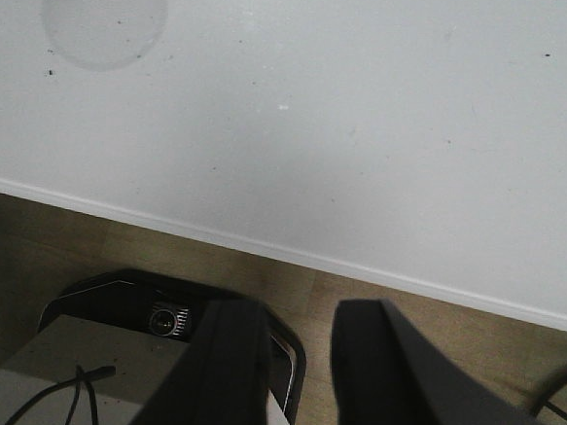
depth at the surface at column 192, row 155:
34.5 cm
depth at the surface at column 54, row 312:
103.6 cm
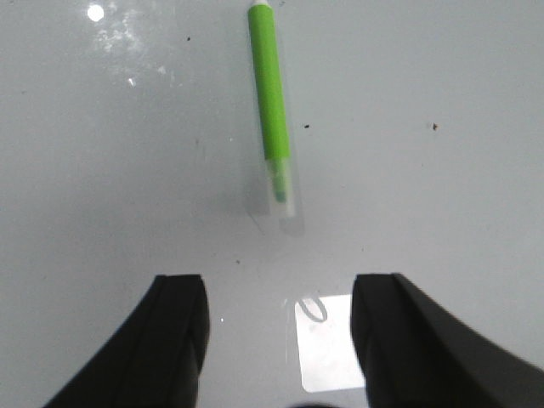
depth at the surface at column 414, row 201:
27.0 cm
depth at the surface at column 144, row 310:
9.6 cm
